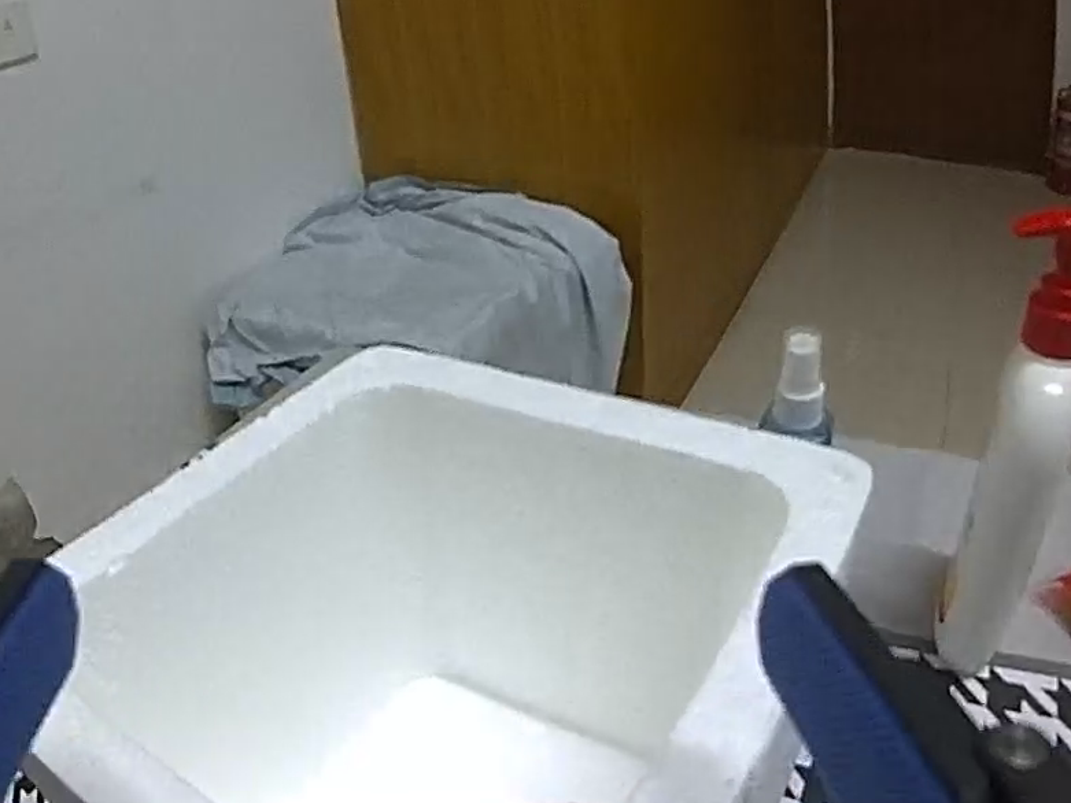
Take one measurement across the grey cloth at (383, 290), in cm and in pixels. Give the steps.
Physical span: about 69.4 cm
Edges: (223, 298), (629, 278)
Apparent span = sqrt((629 - 223)^2 + (298 - 278)^2) = 406 px
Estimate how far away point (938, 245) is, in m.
2.416
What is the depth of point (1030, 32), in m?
2.684
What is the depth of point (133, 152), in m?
1.242
